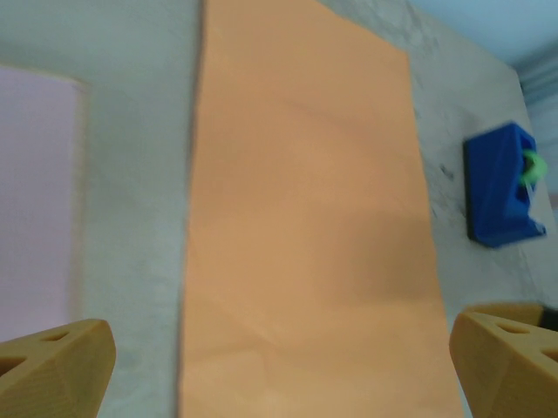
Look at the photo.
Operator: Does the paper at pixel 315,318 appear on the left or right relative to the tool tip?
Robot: Right, that's it.
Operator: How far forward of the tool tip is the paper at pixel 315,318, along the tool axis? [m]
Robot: 0.142 meters more.
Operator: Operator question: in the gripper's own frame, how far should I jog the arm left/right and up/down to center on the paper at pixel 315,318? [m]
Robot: Go 0.031 meters to the right and 0.133 meters down.
